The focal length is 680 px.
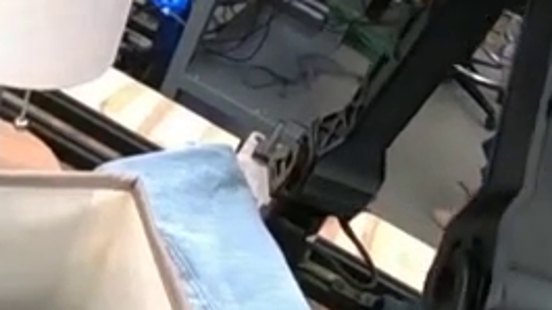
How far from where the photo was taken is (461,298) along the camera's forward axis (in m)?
0.316

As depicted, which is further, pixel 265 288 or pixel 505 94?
pixel 265 288

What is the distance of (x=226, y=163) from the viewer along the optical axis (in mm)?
598

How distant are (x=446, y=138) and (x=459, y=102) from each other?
17.06 inches

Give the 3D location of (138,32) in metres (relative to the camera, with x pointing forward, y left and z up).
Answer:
(2.222, 0.443, 0.387)

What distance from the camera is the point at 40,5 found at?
1.388ft

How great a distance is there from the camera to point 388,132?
55.3cm

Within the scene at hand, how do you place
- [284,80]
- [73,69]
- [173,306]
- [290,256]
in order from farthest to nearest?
[284,80], [290,256], [73,69], [173,306]

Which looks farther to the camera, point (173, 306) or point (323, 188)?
point (323, 188)

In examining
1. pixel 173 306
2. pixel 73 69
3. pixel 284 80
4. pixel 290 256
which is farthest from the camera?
pixel 284 80

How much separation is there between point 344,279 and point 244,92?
166.6 centimetres

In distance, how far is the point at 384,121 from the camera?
1.797 feet

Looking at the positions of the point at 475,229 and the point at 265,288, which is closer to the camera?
the point at 475,229

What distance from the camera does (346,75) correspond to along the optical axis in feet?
8.925

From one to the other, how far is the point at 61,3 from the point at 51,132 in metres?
0.255

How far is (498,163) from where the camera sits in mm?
349

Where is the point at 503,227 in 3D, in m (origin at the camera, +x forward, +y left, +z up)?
(0.317, -0.106, -0.035)

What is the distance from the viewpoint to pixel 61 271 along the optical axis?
37.2 cm

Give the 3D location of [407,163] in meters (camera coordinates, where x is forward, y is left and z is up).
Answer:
(2.746, -0.525, -0.041)

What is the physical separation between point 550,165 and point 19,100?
0.518m

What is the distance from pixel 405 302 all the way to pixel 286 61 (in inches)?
77.39

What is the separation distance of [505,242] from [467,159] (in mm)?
2796

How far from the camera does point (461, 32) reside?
0.489 metres
